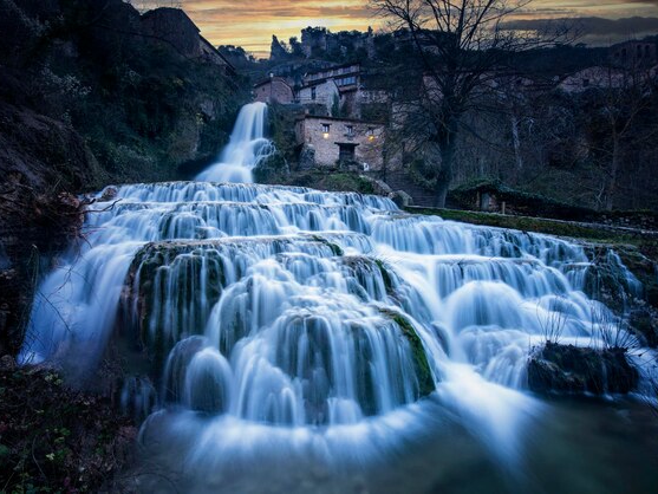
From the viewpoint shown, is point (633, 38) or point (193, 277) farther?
point (633, 38)

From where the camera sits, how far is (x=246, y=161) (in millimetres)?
27316

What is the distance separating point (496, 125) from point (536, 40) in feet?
12.0

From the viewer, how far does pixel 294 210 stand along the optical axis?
12.6 m

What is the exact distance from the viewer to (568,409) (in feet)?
17.9

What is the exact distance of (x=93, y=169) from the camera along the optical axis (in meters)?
13.1

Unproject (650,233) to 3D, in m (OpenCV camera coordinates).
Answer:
(10.83, -0.46, 11.25)

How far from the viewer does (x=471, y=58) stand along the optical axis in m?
14.6

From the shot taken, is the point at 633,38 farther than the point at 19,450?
Yes

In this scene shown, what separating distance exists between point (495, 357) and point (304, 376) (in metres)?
3.93

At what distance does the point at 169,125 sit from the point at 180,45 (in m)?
10.9

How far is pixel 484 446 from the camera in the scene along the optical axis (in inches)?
191

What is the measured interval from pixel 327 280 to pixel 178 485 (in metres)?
4.28

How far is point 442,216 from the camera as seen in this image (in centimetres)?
1455

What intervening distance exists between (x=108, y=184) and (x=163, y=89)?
11209 mm

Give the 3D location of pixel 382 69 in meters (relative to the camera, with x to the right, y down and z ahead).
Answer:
(2.62, -8.71, 16.74)

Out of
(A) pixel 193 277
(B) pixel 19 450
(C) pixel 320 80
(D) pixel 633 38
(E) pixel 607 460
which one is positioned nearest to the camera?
(B) pixel 19 450

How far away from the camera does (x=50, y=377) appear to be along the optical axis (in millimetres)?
4473

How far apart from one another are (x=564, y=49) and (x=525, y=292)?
11346 mm

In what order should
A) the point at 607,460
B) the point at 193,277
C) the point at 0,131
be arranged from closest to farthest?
the point at 607,460, the point at 193,277, the point at 0,131

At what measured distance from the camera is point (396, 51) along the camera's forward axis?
55.3 ft

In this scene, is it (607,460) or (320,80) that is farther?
(320,80)

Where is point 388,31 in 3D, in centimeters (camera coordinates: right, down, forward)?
(278, -1009, 1600)
